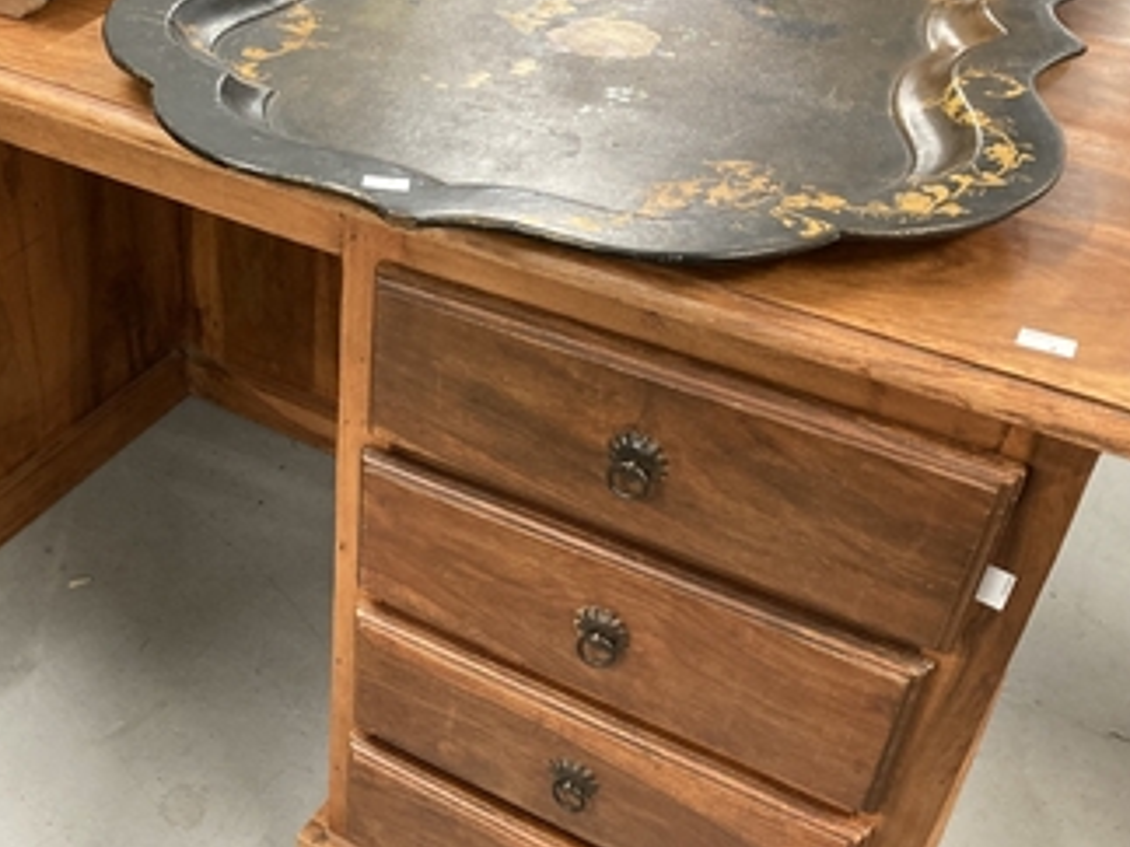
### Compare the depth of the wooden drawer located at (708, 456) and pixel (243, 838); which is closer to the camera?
The wooden drawer located at (708, 456).

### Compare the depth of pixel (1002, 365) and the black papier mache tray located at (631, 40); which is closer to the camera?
Pixel (1002, 365).

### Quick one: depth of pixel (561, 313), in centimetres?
131.3 centimetres.

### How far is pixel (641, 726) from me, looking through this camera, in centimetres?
145.6 centimetres.

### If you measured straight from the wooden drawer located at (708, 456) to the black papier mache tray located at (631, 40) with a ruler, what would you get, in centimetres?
31.7 centimetres.

